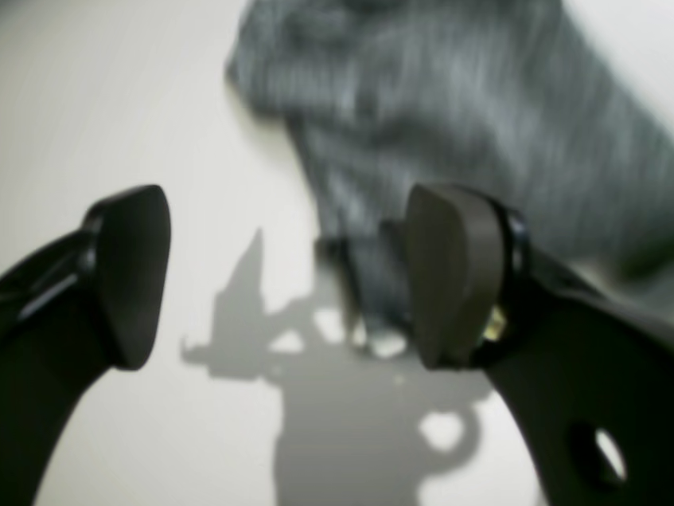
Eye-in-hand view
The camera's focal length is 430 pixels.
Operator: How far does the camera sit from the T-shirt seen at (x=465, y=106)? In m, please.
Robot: 0.242 m
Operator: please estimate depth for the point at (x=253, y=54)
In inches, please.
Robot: 11.1 in
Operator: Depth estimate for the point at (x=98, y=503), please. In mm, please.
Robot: 268 mm
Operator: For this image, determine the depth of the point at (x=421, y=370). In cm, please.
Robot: 22.9 cm
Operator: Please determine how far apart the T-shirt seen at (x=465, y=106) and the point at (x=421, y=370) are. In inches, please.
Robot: 5.6 in
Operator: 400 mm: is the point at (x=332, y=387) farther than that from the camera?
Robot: no
